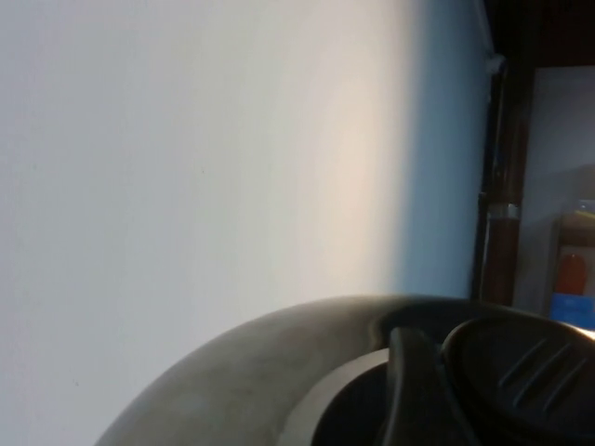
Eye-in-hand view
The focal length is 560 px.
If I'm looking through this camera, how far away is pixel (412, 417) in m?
0.079 metres
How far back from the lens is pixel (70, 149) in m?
0.218 metres
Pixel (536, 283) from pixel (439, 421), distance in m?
1.017 metres
